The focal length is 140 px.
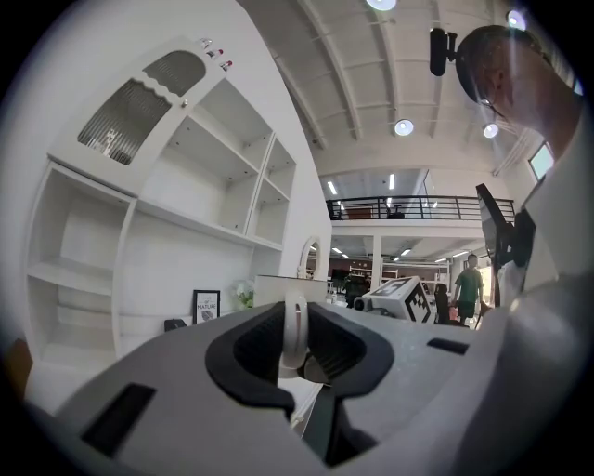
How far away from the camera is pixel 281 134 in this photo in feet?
4.006

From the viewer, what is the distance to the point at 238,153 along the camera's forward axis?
0.519 metres

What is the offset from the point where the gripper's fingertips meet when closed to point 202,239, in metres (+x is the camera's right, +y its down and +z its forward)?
(-0.477, -0.037, 0.521)

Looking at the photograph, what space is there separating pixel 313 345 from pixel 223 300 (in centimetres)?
81.9

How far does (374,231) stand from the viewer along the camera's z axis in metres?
3.867

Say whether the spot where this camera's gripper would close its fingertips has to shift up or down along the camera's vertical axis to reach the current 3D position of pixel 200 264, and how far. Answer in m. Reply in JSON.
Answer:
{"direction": "down", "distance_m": 0.090}

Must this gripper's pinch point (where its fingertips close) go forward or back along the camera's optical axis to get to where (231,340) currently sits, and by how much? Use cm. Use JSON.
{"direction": "back", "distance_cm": 5.3}

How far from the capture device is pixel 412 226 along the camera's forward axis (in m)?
3.421

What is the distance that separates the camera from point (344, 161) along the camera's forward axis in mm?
5291

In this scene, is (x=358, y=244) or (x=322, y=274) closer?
(x=322, y=274)

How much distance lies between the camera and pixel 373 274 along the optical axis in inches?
139.51

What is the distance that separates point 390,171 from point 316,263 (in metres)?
5.366

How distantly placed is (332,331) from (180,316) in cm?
77.9

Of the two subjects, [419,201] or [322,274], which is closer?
[322,274]

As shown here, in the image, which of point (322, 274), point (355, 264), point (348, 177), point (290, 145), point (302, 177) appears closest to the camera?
point (290, 145)

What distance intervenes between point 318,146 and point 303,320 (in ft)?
23.253

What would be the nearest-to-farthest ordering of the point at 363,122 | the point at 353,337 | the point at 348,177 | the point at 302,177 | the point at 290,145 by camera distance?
the point at 353,337
the point at 290,145
the point at 302,177
the point at 363,122
the point at 348,177

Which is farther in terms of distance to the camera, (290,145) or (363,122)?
(363,122)

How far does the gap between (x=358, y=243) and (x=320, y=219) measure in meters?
3.896

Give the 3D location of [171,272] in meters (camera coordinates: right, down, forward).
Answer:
(-0.554, 0.164, 0.491)

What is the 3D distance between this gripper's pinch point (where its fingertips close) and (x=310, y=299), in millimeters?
5

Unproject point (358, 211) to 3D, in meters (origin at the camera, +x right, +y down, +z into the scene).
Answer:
(2.158, -0.846, 4.538)

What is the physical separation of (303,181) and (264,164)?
1037 millimetres

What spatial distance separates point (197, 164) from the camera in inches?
22.35

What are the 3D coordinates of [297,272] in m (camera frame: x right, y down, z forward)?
(0.017, 0.403, 1.501)

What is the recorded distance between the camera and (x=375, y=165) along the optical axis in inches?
183.51

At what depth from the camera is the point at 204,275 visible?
635 millimetres
